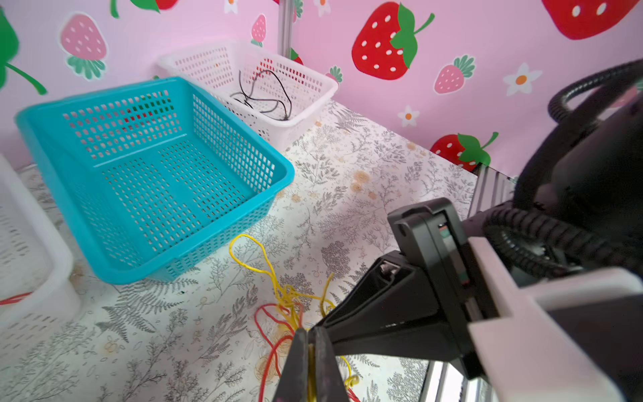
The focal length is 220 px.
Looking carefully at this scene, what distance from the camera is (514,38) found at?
18.97 inches

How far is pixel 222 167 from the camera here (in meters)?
0.47

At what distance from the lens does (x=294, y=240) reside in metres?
0.40

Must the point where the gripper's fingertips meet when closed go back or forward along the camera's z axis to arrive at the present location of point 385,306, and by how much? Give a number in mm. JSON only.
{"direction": "forward", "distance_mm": 31}

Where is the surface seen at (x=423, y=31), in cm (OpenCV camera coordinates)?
(27.7, -41.9, 56.0)

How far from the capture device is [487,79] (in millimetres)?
543

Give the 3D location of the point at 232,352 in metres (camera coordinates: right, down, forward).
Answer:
(-0.102, 0.170, 0.291)

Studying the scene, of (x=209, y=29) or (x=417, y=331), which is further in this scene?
(x=209, y=29)

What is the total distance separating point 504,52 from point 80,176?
0.85 metres

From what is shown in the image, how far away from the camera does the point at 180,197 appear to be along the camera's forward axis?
411 mm

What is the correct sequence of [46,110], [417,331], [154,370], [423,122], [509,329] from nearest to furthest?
[509,329], [417,331], [154,370], [46,110], [423,122]

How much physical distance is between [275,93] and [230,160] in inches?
11.93

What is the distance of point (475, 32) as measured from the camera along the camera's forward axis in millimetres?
510

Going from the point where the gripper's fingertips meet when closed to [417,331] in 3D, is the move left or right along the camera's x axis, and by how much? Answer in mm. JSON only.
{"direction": "right", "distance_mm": 58}

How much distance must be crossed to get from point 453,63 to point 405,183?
31.2 centimetres

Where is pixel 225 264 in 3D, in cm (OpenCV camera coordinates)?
(-13.7, 7.9, 35.6)

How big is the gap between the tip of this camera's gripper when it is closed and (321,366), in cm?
2.7

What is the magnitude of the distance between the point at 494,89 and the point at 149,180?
2.597 ft

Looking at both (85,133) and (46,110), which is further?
(85,133)

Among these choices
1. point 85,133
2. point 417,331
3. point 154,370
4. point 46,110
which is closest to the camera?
point 417,331

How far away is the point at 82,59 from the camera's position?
415mm

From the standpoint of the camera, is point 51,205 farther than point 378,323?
Yes

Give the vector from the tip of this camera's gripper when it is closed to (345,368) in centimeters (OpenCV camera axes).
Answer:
(4.5, 14.6, 20.7)

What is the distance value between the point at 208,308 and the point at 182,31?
58.0cm

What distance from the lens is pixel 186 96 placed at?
0.47 m

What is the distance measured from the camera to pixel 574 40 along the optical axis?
0.44 meters

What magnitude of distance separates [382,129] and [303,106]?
0.24m
